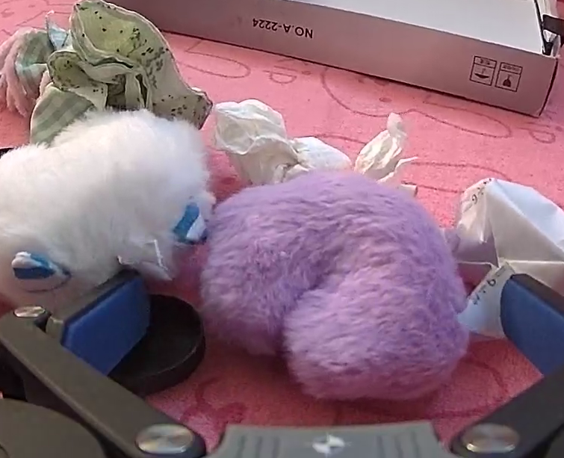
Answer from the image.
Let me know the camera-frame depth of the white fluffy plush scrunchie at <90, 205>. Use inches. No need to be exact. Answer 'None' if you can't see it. About 6 inches
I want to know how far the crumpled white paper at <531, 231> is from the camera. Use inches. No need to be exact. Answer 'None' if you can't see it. About 6 inches
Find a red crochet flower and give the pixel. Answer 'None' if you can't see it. None
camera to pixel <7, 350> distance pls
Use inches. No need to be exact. About 3 inches
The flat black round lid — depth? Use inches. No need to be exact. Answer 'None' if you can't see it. About 6 inches
